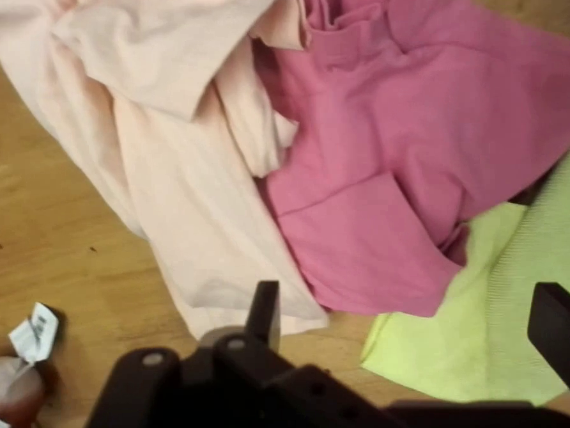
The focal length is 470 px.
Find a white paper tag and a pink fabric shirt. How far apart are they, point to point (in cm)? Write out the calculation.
White paper tag: pixel (33, 333), depth ≈ 41.7 cm
Pink fabric shirt: pixel (442, 98), depth ≈ 24.8 cm
Gap across the image ≈ 35.7 cm
Depth gap = 41.7 - 24.8 = 16.9 cm
Distance = √(gap across the image² + depth gap²) = √(35.7² + 16.9²) = 39.5 cm
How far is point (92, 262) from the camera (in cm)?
38.4
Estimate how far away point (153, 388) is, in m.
0.10
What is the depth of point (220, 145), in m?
0.26
